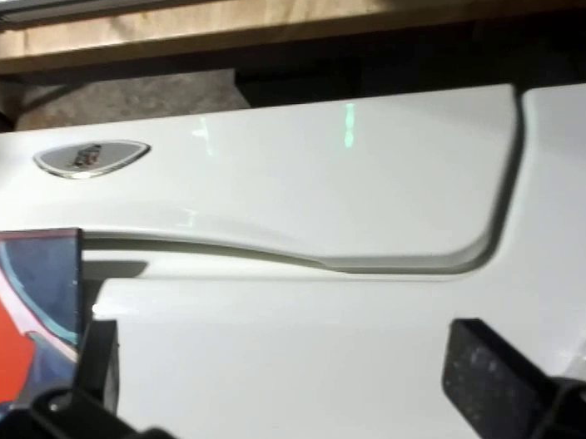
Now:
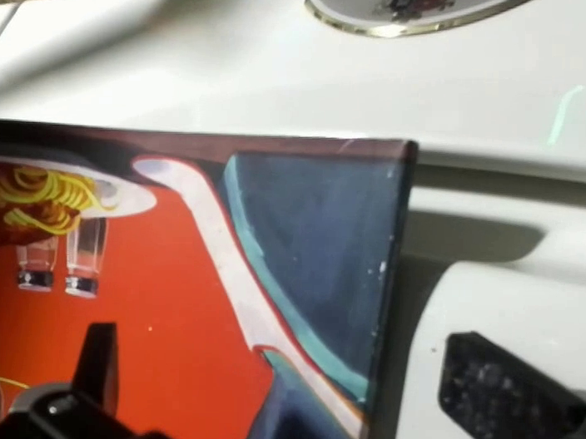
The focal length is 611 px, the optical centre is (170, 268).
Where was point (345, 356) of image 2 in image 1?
[65, 325]
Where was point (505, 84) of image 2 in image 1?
[125, 200]
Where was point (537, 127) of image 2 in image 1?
[136, 218]
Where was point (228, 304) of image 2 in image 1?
[7, 315]
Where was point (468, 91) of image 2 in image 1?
[110, 204]
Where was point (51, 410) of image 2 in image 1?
on the gripper
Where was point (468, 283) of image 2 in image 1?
[113, 286]
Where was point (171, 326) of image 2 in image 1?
out of view
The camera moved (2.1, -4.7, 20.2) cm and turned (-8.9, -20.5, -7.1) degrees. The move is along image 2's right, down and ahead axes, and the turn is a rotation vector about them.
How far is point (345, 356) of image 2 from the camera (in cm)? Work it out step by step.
Match in image 1: (65, 325)
Lens distortion: small
With the camera's turn undone = (65, 325) rotated by (8.9, 20.5, 7.1) degrees = (286, 229)
Shift in y = 229 - 356 = -127 px
Pixels from centre = 229 - 268 = -39 px
Depth = (focal length * move down - pixels from centre * move ahead) / shift = (611 * (-4.7) - (-39) * 20.2) / (-127) = (-2871.7 - (-787.8)) / (-127) = -2083.9 / (-127) = 16.4 cm
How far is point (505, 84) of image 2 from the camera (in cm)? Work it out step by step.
Match in image 1: (125, 200)
Lens distortion: small
With the camera's turn undone = (125, 200) rotated by (8.9, 20.5, 7.1) degrees = (366, 104)
Shift in x = 366 - 505 = -139 px
Pixels from centre = 366 - 170 = 196 px
Depth = (focal length * move right - pixels from centre * move ahead) / shift = (611 * 2.1 - 196 * 20.2) / (-139) = (1283.1 - 3959.2) / (-139) = -2676.1 / (-139) = 19.3 cm
